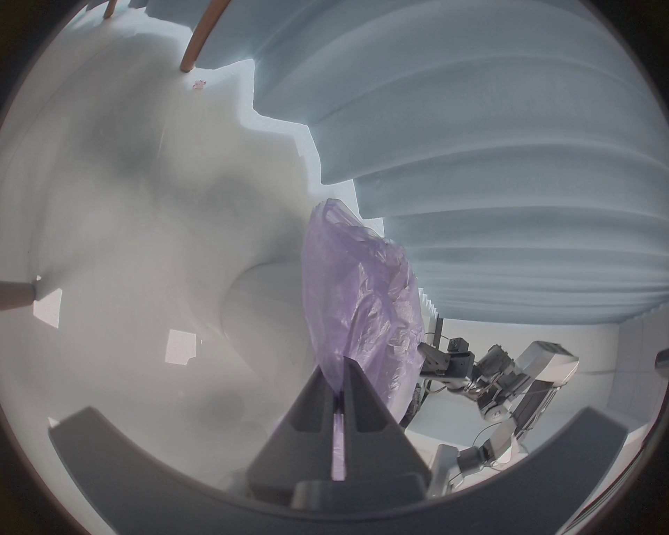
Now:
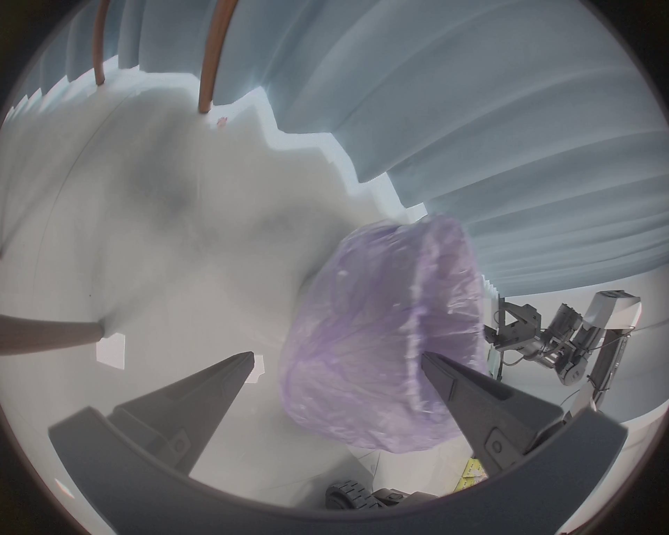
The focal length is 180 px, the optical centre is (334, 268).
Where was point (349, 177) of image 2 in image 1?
[314, 175]
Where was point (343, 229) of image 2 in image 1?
[295, 227]
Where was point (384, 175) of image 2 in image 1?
[349, 182]
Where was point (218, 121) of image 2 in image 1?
[196, 83]
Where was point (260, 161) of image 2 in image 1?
[224, 136]
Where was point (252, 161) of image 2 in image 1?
[215, 135]
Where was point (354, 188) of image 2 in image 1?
[316, 187]
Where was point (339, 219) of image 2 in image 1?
[291, 216]
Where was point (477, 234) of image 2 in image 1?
[427, 258]
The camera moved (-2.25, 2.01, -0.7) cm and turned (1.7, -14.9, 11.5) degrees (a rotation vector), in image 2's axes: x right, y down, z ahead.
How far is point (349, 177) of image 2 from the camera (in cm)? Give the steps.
Match in image 1: (314, 175)
Lens distortion: small
Corrected for the turn = (314, 175) rotated by (-1.7, 14.9, -11.5) degrees = (343, 183)
Parallax in x = 343 - 349 = -6 px, too small to triangulate
Depth ~ 43.5 cm
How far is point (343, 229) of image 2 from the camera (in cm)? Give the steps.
Match in image 1: (295, 227)
Lens distortion: small
Corrected for the turn = (295, 227) rotated by (-1.7, 14.9, -11.5) degrees = (336, 237)
Parallax in y = 237 - 229 = 8 px, too small to triangulate
Depth ~ 40.5 cm
